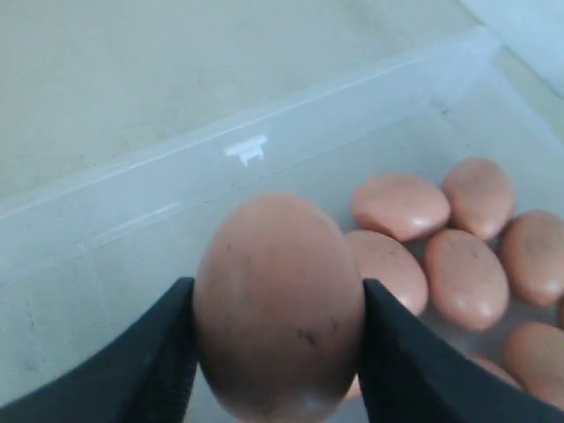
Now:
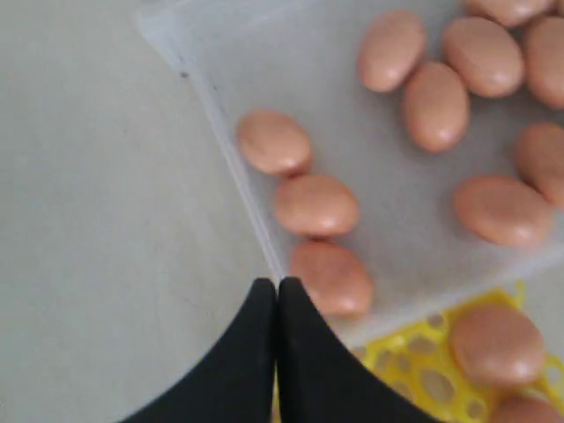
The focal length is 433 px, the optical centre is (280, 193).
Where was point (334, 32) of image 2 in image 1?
[201, 237]
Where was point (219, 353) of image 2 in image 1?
on the gripper
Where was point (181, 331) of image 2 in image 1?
out of view
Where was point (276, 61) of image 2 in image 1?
[125, 275]
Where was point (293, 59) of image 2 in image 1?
[149, 272]
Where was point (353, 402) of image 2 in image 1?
on the gripper
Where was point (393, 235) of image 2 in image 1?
out of view
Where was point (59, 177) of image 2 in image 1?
out of view
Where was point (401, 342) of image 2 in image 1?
out of view
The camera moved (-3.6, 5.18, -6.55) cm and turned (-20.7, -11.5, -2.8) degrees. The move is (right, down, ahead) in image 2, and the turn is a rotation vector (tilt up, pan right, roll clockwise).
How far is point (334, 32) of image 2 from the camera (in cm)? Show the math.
In image 1: (201, 237)
Lens distortion: small
With the camera's turn undone = (201, 237) rotated by (20.7, 11.5, 2.8) degrees = (290, 76)
Disparity in x = 290 - 334 = -44 px
Pixels from centre = 290 - 280 = 10 px
Depth = (focal length × move right - pixels from centre × move ahead) / disparity = (433 × (-3.6) - 10 × (-6.55)) / (-44) = (-1558.8 - (-65.5)) / (-44) = -1493.3 / (-44) = 33.9 cm
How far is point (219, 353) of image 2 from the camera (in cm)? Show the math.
In image 1: it moves with the camera, so can't triangulate
Depth ≈ 8.0 cm
